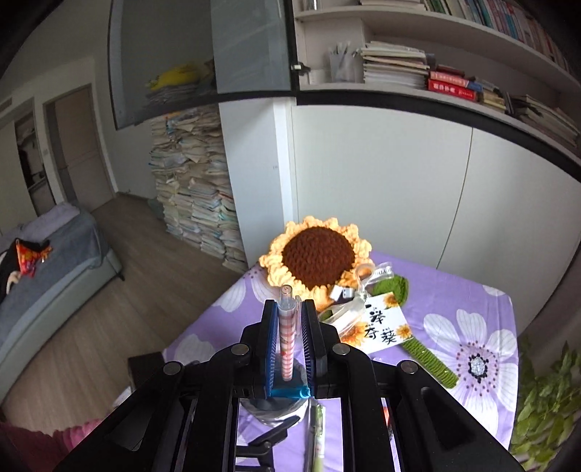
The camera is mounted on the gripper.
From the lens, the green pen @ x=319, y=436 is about 0.20 meters away.
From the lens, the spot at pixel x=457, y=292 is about 0.36 meters away.
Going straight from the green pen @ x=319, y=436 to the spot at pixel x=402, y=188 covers 0.60 meters.
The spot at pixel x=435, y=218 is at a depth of 0.54 meters.
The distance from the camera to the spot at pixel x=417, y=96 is 0.40 meters.
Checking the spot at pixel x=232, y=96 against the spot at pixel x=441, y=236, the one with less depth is the spot at pixel x=232, y=96.
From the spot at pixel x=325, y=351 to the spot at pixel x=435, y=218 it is 0.63 meters.
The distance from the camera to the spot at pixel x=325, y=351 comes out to 0.08 meters.
